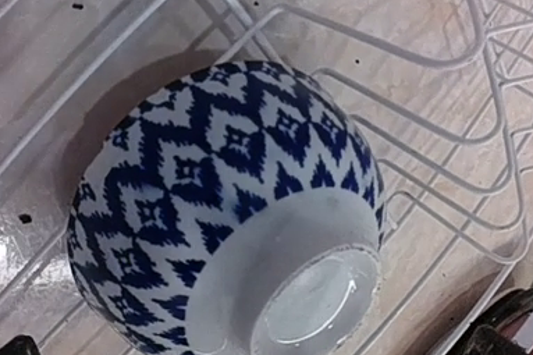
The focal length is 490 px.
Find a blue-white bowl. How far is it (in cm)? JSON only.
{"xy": [224, 220], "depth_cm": 12.2}
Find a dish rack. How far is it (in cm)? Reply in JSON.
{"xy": [515, 4], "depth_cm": 28.0}
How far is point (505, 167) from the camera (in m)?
0.337
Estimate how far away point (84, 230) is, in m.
0.137
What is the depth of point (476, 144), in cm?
29.2
